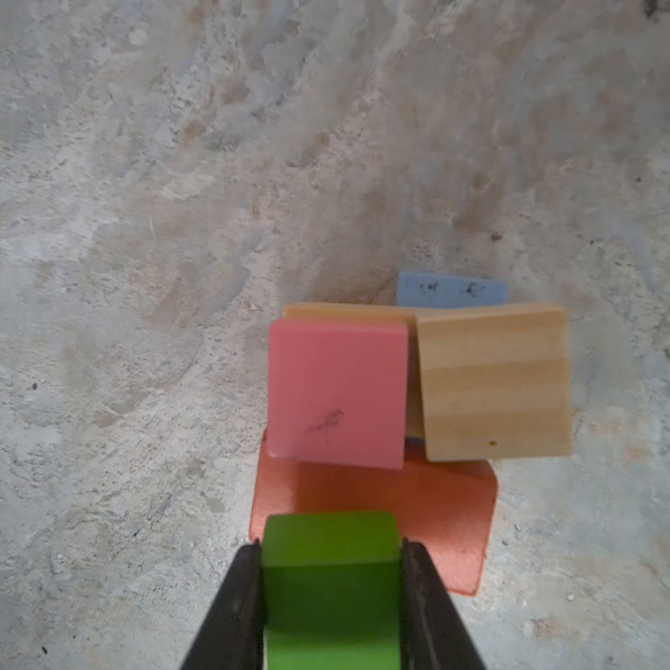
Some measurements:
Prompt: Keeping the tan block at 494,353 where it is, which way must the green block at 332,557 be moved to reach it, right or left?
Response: right

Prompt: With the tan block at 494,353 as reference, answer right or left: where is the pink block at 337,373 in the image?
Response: left

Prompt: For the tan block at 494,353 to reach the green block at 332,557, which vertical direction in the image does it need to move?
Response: down

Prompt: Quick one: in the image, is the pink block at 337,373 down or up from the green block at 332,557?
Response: up

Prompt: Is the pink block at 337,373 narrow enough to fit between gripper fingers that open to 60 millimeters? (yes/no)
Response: yes

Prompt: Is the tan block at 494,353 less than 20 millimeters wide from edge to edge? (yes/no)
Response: no

